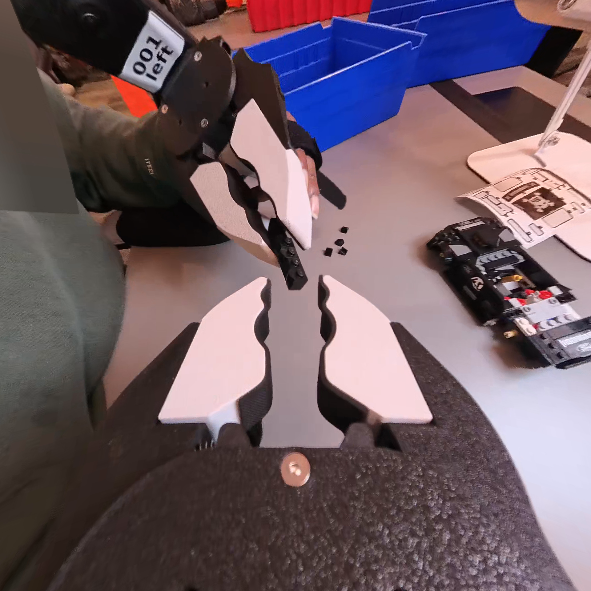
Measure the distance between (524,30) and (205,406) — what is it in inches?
30.84

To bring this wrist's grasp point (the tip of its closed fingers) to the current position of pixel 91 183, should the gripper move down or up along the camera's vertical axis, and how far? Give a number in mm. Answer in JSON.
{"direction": "up", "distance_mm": 135}

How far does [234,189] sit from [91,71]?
4.965 metres

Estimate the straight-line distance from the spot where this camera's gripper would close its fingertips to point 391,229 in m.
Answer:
0.214

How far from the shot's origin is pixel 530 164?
33.8cm

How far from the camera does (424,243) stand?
290mm

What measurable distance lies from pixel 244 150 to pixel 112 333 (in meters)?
0.229

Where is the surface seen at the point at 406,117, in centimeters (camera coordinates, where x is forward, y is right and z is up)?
(44.6, 20.0, 32.1)

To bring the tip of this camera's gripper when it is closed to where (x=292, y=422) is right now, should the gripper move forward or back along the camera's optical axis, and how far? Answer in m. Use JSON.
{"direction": "forward", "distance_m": 0.060}

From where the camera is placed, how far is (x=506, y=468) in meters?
0.053

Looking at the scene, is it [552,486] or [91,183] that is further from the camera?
[91,183]

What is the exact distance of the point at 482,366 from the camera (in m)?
0.213

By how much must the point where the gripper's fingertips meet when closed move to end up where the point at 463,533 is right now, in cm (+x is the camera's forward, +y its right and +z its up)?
(-10.3, 2.8, -4.8)

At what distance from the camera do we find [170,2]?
0.661m

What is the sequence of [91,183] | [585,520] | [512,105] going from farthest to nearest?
[512,105]
[91,183]
[585,520]

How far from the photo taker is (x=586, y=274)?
9.78 inches

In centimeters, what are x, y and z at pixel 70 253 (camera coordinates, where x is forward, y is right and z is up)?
(23.3, -21.2, 4.0)

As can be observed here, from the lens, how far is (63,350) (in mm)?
201

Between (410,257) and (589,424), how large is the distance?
0.624 feet

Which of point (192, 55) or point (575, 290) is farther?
point (575, 290)

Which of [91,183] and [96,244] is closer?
[96,244]

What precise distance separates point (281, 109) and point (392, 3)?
2.266ft

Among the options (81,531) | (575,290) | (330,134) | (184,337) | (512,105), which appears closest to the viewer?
(81,531)

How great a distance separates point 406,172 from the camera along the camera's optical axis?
1.189ft

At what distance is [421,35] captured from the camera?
0.367m

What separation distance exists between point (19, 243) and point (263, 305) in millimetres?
217

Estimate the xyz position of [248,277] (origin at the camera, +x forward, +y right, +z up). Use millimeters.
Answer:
(289, -54, 21)
